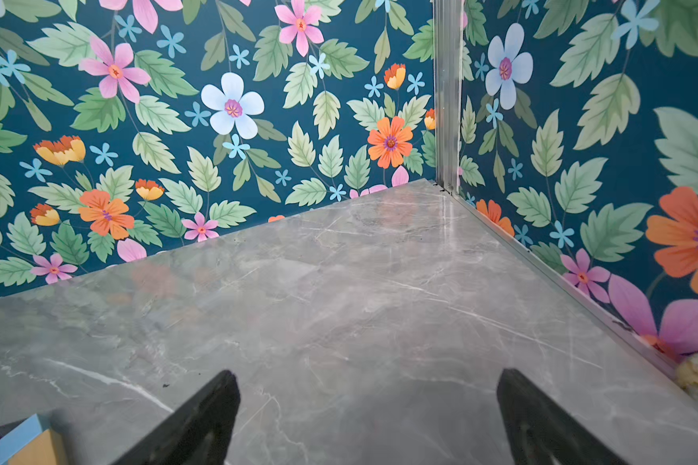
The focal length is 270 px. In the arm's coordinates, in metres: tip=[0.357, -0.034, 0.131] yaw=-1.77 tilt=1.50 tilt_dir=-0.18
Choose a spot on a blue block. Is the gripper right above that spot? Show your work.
Blue block: at (34, 428)
Going straight down, the gripper lands: below the picture
Error right in the picture ≈ -0.290 m
Error up in the picture ≈ 0.057 m
Picture right, in the arm's axes = (cos(yaw), sin(yaw)) = (cos(-1.77), sin(-1.77)) = (-0.198, -0.980)
Picture up, in the arm's axes = (-sin(yaw), cos(yaw)) = (0.980, -0.198)
Move = error right × picture right + error up × picture up = -0.290 × (-0.198, -0.980) + 0.057 × (0.980, -0.198) = (0.113, 0.273) m
New position = tip + move = (0.357, -0.034) + (0.113, 0.273) = (0.470, 0.239) m
Distance to move = √(0.113² + 0.273²) = 0.295 m
Lined up (within 0.02 m)? 0.295 ≥ 0.02, so no
